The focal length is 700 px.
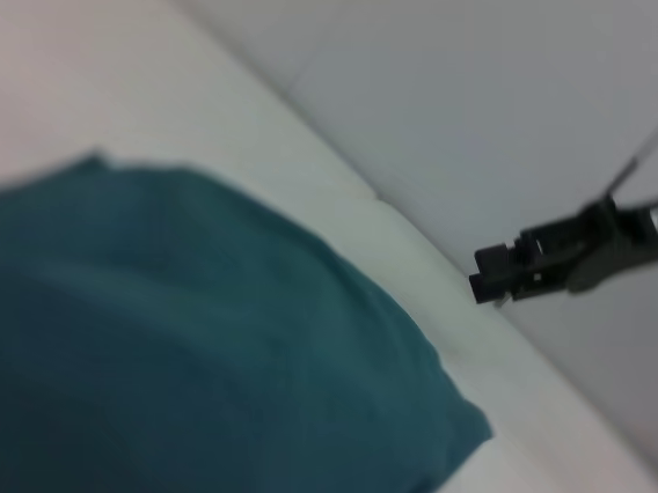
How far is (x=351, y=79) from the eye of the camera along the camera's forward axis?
2.752 ft

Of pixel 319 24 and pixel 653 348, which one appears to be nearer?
pixel 653 348

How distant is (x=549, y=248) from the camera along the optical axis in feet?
1.324

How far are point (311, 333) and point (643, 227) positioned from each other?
8.68 inches

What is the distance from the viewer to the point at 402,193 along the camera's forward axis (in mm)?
812

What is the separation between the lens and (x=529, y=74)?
733mm

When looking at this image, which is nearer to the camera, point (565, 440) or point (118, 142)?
point (118, 142)

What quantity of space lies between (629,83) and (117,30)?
0.474m

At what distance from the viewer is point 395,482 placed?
0.823 feet

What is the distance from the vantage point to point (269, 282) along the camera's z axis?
317mm

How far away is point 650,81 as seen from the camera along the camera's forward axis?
2.220ft

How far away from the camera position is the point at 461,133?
0.773 metres

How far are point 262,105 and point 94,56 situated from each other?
0.787 feet

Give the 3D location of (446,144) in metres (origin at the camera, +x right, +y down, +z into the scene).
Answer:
(0.129, -0.113, 0.782)

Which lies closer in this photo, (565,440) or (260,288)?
(260,288)

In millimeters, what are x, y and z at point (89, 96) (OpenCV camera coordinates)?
(-160, -100, 472)

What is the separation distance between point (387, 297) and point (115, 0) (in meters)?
0.460
